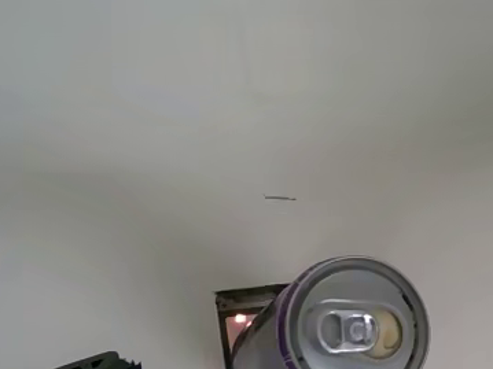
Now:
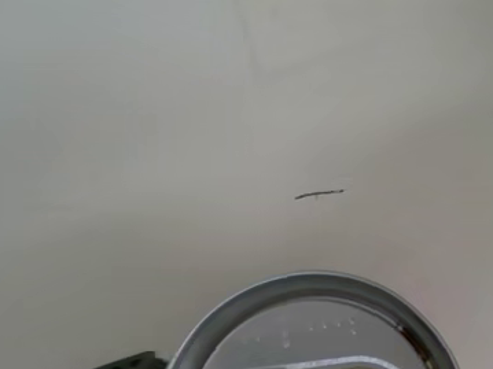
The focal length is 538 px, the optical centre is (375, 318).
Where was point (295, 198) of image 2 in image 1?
[266, 197]
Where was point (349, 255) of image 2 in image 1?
[300, 253]
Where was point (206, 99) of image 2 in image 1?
[212, 110]
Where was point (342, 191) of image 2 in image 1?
[302, 206]
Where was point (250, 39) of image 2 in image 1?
[253, 75]
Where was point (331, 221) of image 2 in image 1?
[291, 225]
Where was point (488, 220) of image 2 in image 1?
[397, 250]
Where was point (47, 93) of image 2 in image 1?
[80, 66]
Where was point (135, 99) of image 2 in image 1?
[155, 93]
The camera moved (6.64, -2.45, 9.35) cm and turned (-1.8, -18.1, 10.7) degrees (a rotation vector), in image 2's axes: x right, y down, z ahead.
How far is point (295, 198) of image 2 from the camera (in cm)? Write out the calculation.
Match in image 1: (266, 197)
Lens distortion: small
Without the rotation = (266, 197) rotated by (1.8, 18.1, -10.7) degrees = (415, 188)
Parallax in x = 415 − 295 = 120 px
Pixels from centre = 415 − 375 = 40 px
Depth = (focal length × move right − pixels from centre × move ahead) ÷ parallax = (538 × 6.64 − 40 × 9.35) ÷ 120 = (3572.32 − 374) ÷ 120 = 3198.32 ÷ 120 = 26.7 cm
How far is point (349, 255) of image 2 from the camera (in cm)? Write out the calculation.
Match in image 1: (300, 253)
Lens distortion: small
Without the rotation = (300, 253) rotated by (1.8, 18.1, -10.7) degrees = (458, 235)
Parallax in x = 458 − 349 = 109 px
Pixels from centre = 458 − 375 = 83 px
Depth = (focal length × move right − pixels from centre × move ahead) ÷ parallax = (538 × 6.64 − 83 × 9.35) ÷ 109 = (3572.32 − 776.05) ÷ 109 = 2796.27 ÷ 109 = 25.7 cm
